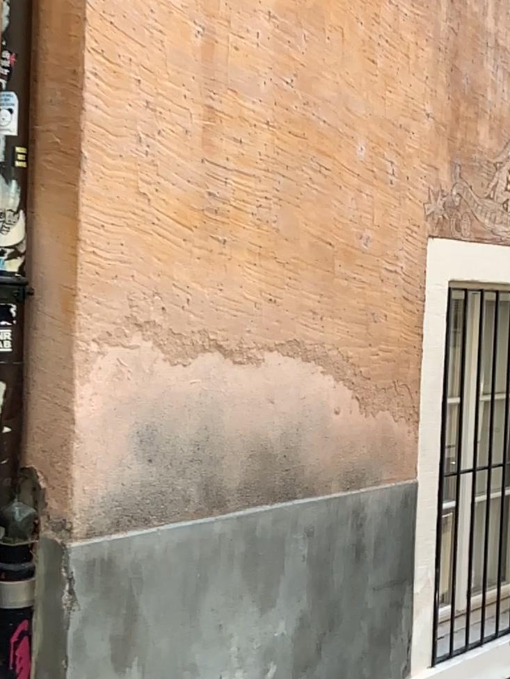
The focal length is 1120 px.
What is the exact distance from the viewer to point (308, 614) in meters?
3.54

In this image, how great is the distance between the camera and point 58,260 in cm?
283

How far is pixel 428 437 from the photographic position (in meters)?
3.97

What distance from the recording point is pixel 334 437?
11.8ft

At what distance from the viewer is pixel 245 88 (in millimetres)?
3171

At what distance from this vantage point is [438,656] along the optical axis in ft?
13.7

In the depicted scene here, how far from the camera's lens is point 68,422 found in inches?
111

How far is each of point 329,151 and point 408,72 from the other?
50cm

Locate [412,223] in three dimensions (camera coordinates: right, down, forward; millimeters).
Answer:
(549, -403, 3852)

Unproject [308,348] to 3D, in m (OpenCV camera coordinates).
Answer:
(0.17, 0.03, 3.46)

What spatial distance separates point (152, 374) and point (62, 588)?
588mm

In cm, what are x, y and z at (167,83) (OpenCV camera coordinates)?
(-23, -67, 293)

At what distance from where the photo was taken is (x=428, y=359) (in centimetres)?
395

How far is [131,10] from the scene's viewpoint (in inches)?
111
